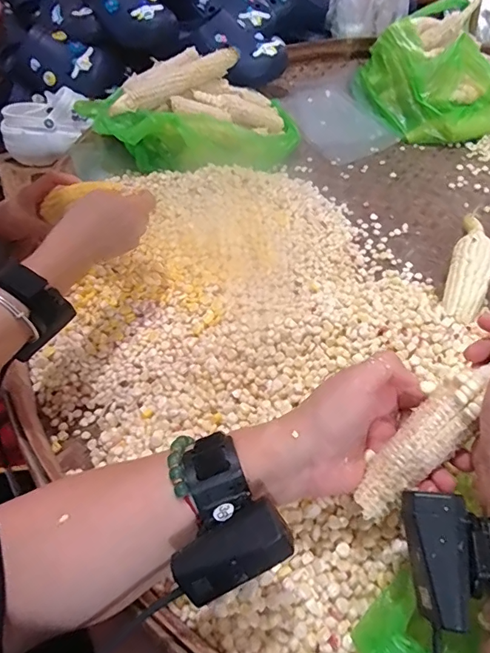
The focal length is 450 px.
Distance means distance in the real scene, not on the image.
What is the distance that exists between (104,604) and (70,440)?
0.669 ft

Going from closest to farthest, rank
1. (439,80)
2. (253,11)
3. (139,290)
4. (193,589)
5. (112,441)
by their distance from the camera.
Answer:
(193,589), (112,441), (139,290), (439,80), (253,11)

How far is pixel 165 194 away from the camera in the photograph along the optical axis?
0.705 meters

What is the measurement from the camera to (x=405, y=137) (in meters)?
0.863

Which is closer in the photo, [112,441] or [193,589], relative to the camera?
[193,589]

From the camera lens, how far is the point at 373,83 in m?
0.889

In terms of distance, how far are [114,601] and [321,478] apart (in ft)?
0.500

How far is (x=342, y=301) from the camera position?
0.516m

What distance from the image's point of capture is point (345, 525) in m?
0.368

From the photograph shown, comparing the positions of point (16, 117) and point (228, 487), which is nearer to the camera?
point (228, 487)

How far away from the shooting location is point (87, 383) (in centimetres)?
49.6

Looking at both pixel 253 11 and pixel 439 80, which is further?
pixel 253 11

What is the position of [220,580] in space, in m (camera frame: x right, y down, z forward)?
(-0.014, 0.146, 0.268)

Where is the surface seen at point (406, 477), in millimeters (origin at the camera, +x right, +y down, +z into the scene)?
(110, 103, 309)

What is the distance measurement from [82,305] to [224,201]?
0.270 metres

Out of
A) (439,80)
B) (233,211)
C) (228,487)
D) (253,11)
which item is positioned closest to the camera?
(228,487)

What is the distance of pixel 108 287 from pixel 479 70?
0.752 m

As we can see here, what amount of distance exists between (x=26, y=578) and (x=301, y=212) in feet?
1.709

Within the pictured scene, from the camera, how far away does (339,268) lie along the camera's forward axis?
0.589m

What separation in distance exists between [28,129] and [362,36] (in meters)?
0.763

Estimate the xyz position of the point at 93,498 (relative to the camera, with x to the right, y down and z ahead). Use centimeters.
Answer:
(-10.0, 11.3, 30.7)

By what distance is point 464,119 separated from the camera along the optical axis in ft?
2.633

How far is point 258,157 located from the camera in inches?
31.19
